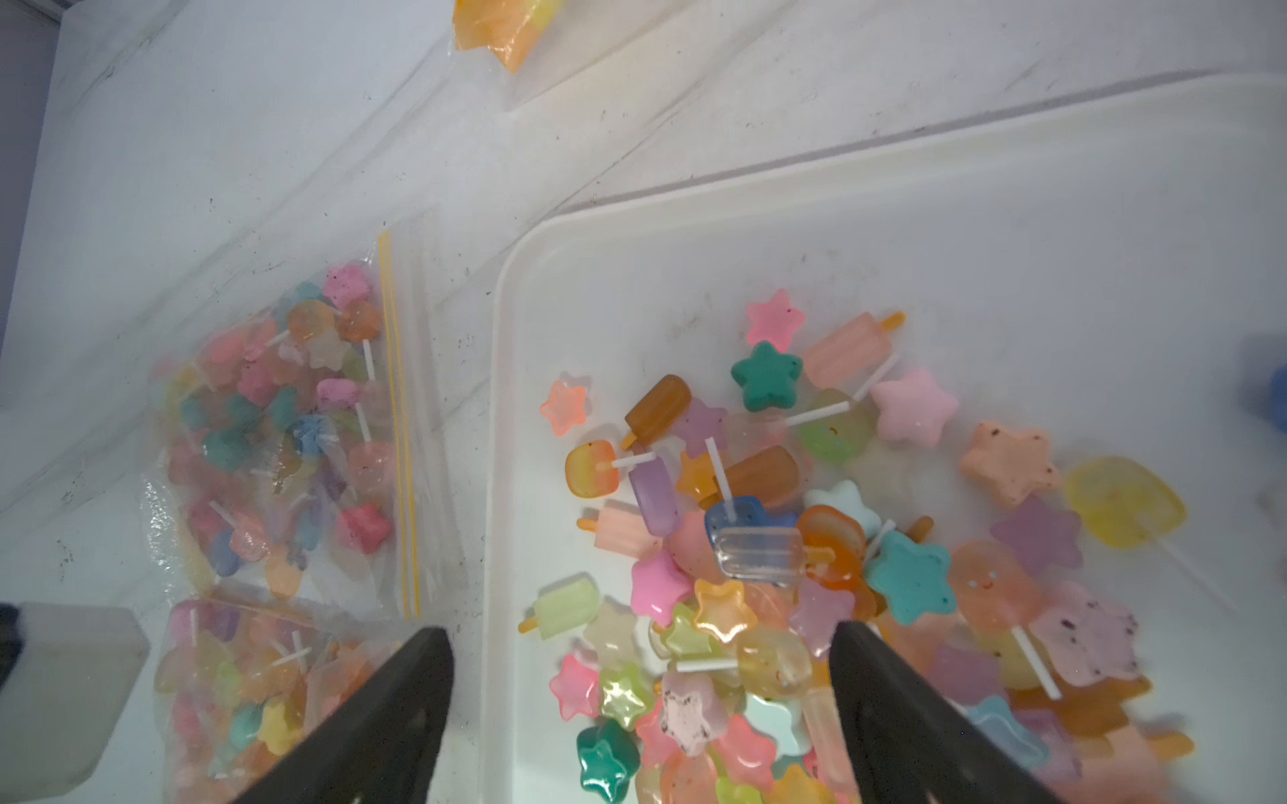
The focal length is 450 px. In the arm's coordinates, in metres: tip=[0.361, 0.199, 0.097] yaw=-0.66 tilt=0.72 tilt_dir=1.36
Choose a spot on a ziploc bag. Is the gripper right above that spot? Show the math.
Ziploc bag: pixel (292, 500)
Going straight down, the gripper lands at: (701, 585)
Offset right in the picture ≈ -0.216 m
Offset up in the picture ≈ 0.021 m
Picture right, in the arm's axes = (cos(yaw), sin(yaw)) = (cos(-0.66), sin(-0.66)) = (0.790, -0.613)
Picture up, in the arm's axes = (-sin(yaw), cos(yaw)) = (0.613, 0.790)
Move = offset right × picture right + offset up × picture up = -0.216 × (0.790, -0.613) + 0.021 × (0.613, 0.790) = (-0.158, 0.149) m
New position = tip + move = (0.361, 0.199) + (-0.158, 0.149) = (0.203, 0.348) m
Length of the move = √((-0.158)² + 0.149²) = 0.217 m
Lined up (within 0.02 m)? 0.217 ≥ 0.02, so no
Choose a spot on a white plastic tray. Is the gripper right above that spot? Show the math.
White plastic tray: pixel (1074, 241)
Going straight down, the gripper lands at: (701, 585)
Offset right in the picture ≈ 0.117 m
Offset up in the picture ≈ 0.102 m
Picture right, in the arm's axes = (cos(yaw), sin(yaw)) = (cos(-0.66), sin(-0.66)) = (0.790, -0.613)
Picture up, in the arm's axes = (-sin(yaw), cos(yaw)) = (0.613, 0.790)
Move = offset right × picture right + offset up × picture up = 0.117 × (0.790, -0.613) + 0.102 × (0.613, 0.790) = (0.155, 0.009) m
New position = tip + move = (0.361, 0.199) + (0.155, 0.009) = (0.516, 0.208) m
Length of the move = √(0.155² + 0.009²) = 0.155 m
Lined up (within 0.02 m)? 0.155 ≥ 0.02, so no
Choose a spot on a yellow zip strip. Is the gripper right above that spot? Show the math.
Yellow zip strip: pixel (409, 534)
Going straight down, the gripper lands at: (701, 585)
Offset right in the picture ≈ -0.147 m
Offset up in the picture ≈ 0.007 m
Picture right, in the arm's axes = (cos(yaw), sin(yaw)) = (cos(-0.66), sin(-0.66)) = (0.790, -0.613)
Picture up, in the arm's axes = (-sin(yaw), cos(yaw)) = (0.613, 0.790)
Move = offset right × picture right + offset up × picture up = -0.147 × (0.790, -0.613) + 0.007 × (0.613, 0.790) = (-0.112, 0.096) m
New position = tip + move = (0.361, 0.199) + (-0.112, 0.096) = (0.249, 0.295) m
Length of the move = √((-0.112)² + 0.096²) = 0.148 m
Lined up (within 0.02 m)? 0.148 ≥ 0.02, so no
